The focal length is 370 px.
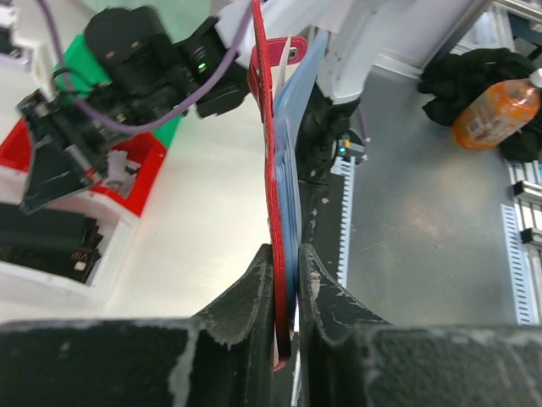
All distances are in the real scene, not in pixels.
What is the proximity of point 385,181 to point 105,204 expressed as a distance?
0.484 m

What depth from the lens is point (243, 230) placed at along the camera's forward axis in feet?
1.923

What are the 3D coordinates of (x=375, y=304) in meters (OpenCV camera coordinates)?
(0.169, 0.163, 0.581)

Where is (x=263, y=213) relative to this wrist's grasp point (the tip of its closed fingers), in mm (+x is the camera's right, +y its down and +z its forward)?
(-18, -3, 458)

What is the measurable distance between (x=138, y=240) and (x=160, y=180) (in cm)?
10.3

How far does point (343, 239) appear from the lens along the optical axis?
2.026ft

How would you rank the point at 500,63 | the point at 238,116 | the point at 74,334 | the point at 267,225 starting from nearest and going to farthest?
the point at 74,334, the point at 267,225, the point at 238,116, the point at 500,63

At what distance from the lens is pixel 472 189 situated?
0.739 metres

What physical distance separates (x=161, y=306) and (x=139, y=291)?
0.037 m

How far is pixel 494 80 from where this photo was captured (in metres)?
0.767

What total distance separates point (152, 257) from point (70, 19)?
47.2cm

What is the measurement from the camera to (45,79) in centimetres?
35.6

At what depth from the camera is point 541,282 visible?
680mm

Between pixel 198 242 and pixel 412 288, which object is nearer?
pixel 198 242

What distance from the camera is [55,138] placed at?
37.1cm

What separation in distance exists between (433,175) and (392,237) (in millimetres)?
186

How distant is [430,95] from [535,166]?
299mm

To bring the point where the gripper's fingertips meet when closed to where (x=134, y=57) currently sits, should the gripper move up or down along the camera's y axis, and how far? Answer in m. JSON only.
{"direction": "up", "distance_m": 0.146}

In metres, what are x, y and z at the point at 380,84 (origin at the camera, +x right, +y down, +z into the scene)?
(0.246, -0.266, 0.805)

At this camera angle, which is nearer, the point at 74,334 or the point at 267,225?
the point at 74,334

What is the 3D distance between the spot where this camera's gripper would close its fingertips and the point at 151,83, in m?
0.276

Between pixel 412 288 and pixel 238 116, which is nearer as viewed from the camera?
pixel 412 288

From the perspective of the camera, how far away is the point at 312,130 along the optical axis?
62.7cm

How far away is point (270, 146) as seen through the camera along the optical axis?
13.7 centimetres

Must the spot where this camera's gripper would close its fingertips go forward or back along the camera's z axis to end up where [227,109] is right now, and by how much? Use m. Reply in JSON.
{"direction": "forward", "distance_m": 0.260}

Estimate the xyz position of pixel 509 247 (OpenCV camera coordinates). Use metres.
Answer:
(0.475, 0.087, 0.698)

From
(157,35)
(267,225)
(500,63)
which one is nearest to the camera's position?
(157,35)
